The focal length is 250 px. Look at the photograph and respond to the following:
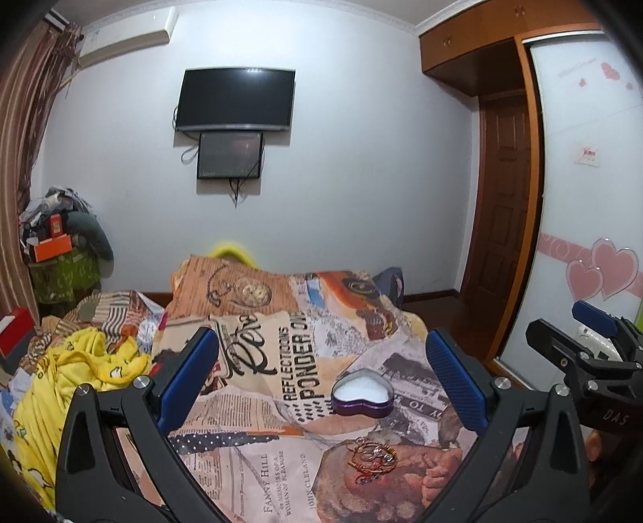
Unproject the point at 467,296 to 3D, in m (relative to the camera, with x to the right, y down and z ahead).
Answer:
(1.395, 0.356, 2.066)

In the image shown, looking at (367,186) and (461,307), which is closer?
(367,186)

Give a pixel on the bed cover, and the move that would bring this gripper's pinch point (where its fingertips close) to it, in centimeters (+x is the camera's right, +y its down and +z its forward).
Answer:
(281, 354), offset (-8.3, 16.1, 35.0)

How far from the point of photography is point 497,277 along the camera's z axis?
1.710 meters

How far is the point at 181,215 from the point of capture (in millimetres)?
1374

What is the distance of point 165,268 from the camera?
142.7 centimetres

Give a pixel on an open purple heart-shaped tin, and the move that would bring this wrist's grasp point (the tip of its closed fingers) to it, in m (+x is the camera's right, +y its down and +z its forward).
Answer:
(362, 392), offset (0.065, 0.182, 0.228)

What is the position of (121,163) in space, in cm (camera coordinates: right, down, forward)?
(-131.9, -62.8, 113.0)

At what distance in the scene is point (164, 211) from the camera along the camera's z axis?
1.331 metres

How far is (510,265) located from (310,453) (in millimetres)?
2049

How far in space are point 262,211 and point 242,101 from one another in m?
0.728

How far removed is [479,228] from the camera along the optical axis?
1.914 metres

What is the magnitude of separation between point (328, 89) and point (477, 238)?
5.814 feet

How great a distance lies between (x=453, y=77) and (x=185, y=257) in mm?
2499

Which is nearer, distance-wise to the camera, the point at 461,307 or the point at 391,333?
the point at 391,333

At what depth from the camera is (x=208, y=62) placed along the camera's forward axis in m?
1.112

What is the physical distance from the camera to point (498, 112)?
57.85 inches

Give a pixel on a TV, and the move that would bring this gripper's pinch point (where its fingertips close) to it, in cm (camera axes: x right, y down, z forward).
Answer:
[237,99], offset (-51.3, -100.6, 107.6)

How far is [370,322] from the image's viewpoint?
66.1cm

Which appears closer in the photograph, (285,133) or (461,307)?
(285,133)
